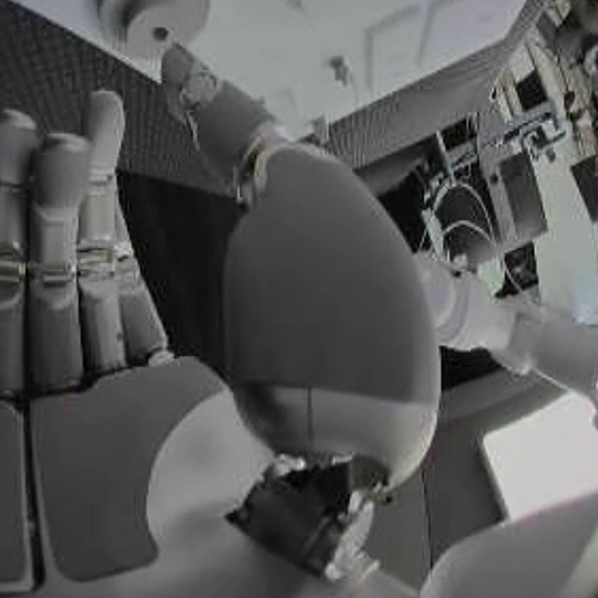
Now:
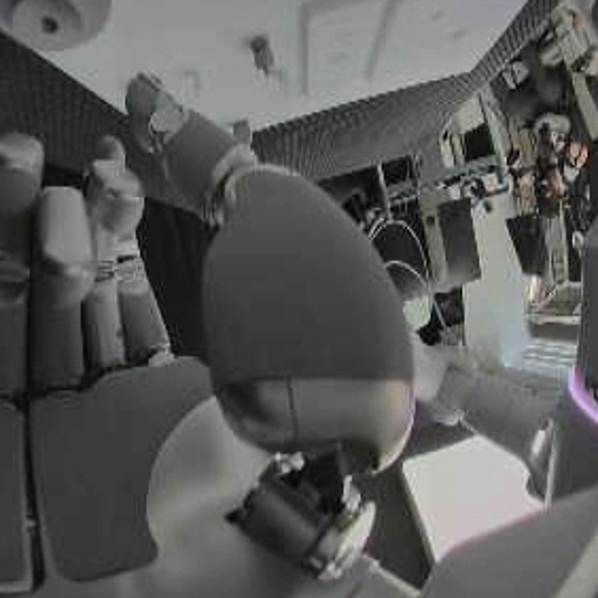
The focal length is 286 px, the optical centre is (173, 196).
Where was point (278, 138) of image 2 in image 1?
[351, 126]
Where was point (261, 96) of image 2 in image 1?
[339, 99]
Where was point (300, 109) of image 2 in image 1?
[366, 100]
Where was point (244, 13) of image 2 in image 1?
[328, 44]
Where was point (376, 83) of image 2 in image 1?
[425, 67]
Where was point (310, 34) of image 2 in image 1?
[374, 48]
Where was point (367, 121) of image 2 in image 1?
[422, 98]
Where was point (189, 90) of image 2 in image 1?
[284, 103]
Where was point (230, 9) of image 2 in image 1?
[318, 43]
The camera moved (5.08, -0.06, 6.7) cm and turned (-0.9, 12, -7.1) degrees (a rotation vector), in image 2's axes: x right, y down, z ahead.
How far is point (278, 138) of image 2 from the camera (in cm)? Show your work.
Match in image 1: (351, 126)
Lens distortion: too large to triangulate
Estimated depth ≈ 37.8 cm
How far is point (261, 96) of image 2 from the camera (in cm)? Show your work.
Match in image 1: (339, 99)
Lens distortion: too large to triangulate
Estimated depth ≈ 25.9 cm
